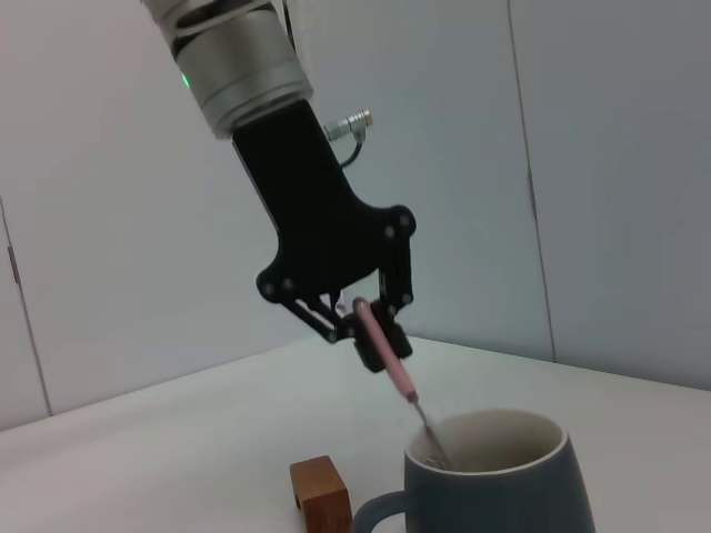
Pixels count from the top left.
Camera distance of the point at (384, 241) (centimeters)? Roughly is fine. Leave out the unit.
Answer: 34
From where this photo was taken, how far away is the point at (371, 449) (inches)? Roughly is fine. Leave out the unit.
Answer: 22
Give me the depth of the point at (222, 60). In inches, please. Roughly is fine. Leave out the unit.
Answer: 12
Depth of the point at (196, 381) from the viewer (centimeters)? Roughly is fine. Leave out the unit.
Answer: 89
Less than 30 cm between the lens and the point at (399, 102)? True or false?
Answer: false
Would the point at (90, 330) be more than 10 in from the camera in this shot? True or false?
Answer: true
